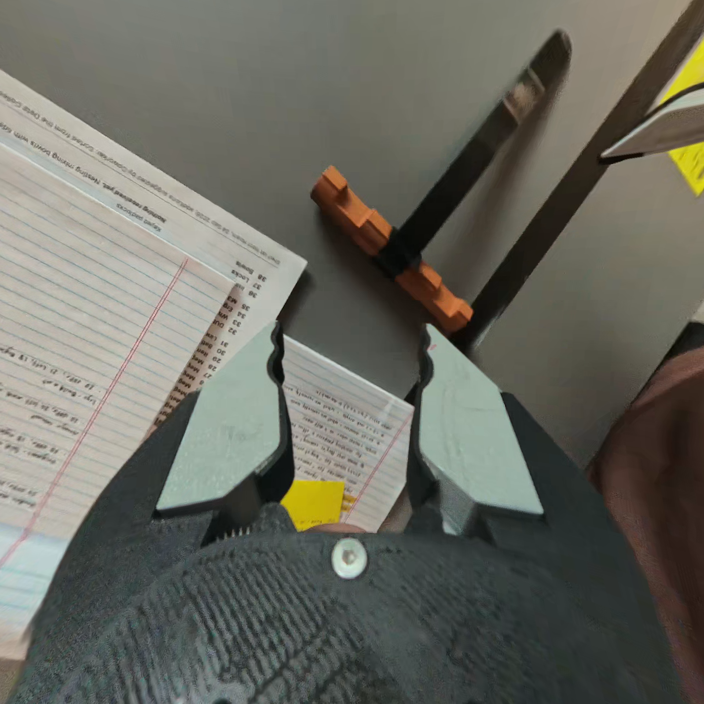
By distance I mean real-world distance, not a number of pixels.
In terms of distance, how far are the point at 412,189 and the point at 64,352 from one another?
0.212 metres

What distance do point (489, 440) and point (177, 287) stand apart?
0.163 metres

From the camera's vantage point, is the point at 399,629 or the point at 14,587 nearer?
the point at 399,629

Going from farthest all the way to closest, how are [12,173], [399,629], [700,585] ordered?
[700,585]
[12,173]
[399,629]

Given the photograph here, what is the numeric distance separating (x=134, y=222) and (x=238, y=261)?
0.173 ft

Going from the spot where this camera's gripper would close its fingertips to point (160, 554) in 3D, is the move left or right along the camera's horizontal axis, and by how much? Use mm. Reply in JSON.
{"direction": "left", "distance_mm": 34}

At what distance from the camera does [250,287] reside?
170 millimetres

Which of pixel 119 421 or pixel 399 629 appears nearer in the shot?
pixel 399 629

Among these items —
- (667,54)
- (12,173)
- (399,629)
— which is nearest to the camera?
(399,629)

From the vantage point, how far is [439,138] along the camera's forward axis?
0.596ft

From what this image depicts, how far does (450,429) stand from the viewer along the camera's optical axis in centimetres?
7.8

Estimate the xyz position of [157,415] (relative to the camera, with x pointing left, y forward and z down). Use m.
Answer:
(0.109, 0.166, 0.036)

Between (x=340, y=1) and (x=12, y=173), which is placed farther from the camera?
(x=340, y=1)

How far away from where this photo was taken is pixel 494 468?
6.9 cm

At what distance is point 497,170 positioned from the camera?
19.3 cm

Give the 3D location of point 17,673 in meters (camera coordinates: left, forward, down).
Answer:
(0.190, 0.168, 0.183)

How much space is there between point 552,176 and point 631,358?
16.3 centimetres

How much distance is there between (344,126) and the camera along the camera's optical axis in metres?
0.168

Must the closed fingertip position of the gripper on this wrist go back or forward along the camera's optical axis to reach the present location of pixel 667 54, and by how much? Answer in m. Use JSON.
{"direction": "forward", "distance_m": 0.056}

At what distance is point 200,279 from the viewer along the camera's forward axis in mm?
160

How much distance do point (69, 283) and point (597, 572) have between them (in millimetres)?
220

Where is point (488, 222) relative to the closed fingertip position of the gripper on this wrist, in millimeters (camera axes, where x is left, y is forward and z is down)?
(-91, 45, -72)

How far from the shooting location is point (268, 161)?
0.532 feet

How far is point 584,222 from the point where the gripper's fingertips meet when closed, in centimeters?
19.6

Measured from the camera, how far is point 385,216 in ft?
0.595

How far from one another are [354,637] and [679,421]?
0.965 feet

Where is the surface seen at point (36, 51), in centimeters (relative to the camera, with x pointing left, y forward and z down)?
(14.3, 13.4, -13.6)
